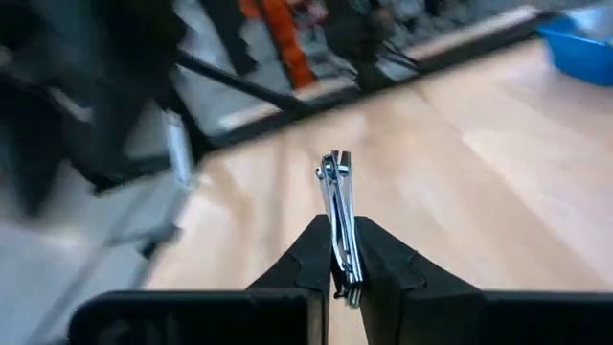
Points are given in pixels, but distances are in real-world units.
dist the spot at (506,224) to the spot at (486,43):
433 millimeters
the spot at (486,100) → the spot at (436,132) length:
96 millimeters
the spot at (254,157) depth estimate:
550 millimeters
the spot at (533,256) distance from lens:
229 millimeters
farther from camera (the spot at (494,54) vs the spot at (486,100)):
the spot at (494,54)
closer to camera (the spot at (506,224) vs the spot at (486,43)):
the spot at (506,224)
the spot at (533,256) / the spot at (254,157) distance:
426 millimeters
the spot at (436,132) depth estimate:
407 millimeters
